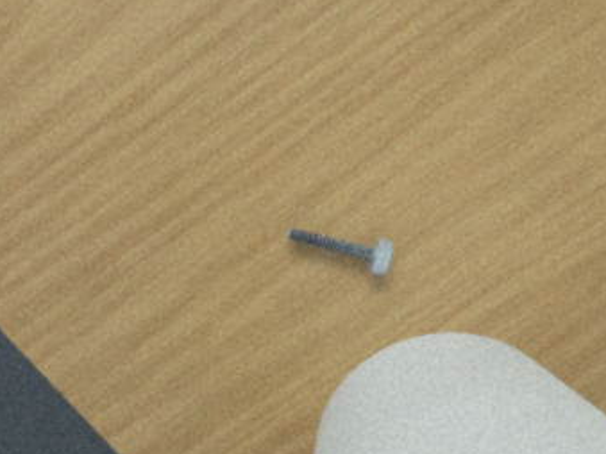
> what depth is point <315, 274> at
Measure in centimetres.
Approx. 14.1 centimetres.
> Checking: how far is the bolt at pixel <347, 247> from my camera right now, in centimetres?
Approx. 13.5 centimetres.
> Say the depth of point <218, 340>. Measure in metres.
Approx. 0.144 metres.
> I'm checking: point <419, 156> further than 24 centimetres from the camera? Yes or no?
No.
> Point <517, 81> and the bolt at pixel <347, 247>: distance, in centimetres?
Approx. 4.6 centimetres.
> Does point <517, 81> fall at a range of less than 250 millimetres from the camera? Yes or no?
Yes.
